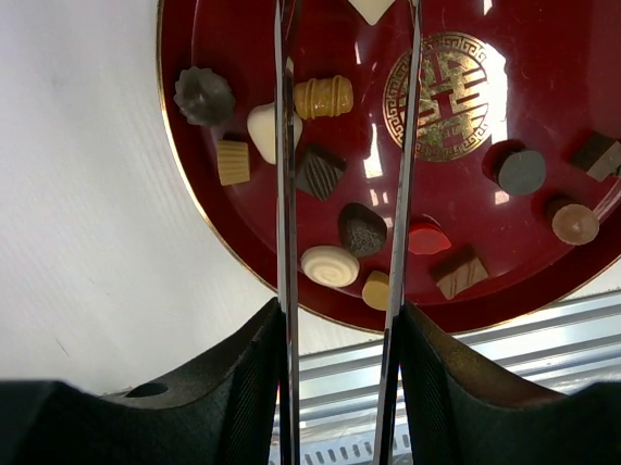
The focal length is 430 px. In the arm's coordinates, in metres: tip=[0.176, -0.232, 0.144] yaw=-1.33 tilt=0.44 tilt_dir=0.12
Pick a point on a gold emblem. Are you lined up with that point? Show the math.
Gold emblem: pixel (452, 125)
Spot straight below the gripper: (328, 201)
Offset right in the picture ≈ 0.073 m
Offset up in the picture ≈ 0.047 m
Picture right, in the arm's axes = (cos(yaw), sin(yaw)) = (cos(-1.33), sin(-1.33)) = (0.238, -0.971)
Picture up, in the arm's axes = (-sin(yaw), cos(yaw)) = (0.971, 0.238)
Move = offset right * picture right + offset up * picture up = 0.073 * (0.238, -0.971) + 0.047 * (0.971, 0.238) = (0.063, -0.060) m
New position = tip + move = (0.176, -0.232) + (0.063, -0.060) = (0.239, -0.292) m
Length of the move = sqrt(0.063^2 + (-0.060)^2) = 0.087 m
Lined up (within 0.02 m)? 0.087 >= 0.02, so no
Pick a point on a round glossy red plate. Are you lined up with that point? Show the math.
Round glossy red plate: pixel (535, 73)
Spot straight below the gripper: (328, 201)
Offset right in the picture ≈ 0.116 m
Offset up in the picture ≈ 0.075 m
Picture right, in the arm's axes = (cos(yaw), sin(yaw)) = (cos(-1.33), sin(-1.33)) = (0.238, -0.971)
Picture up, in the arm's axes = (-sin(yaw), cos(yaw)) = (0.971, 0.238)
Move = offset right * picture right + offset up * picture up = 0.116 * (0.238, -0.971) + 0.075 * (0.971, 0.238) = (0.100, -0.095) m
New position = tip + move = (0.176, -0.232) + (0.100, -0.095) = (0.276, -0.327) m
Length of the move = sqrt(0.100^2 + (-0.095)^2) = 0.138 m
Lined up (within 0.02 m)? 0.138 >= 0.02, so no
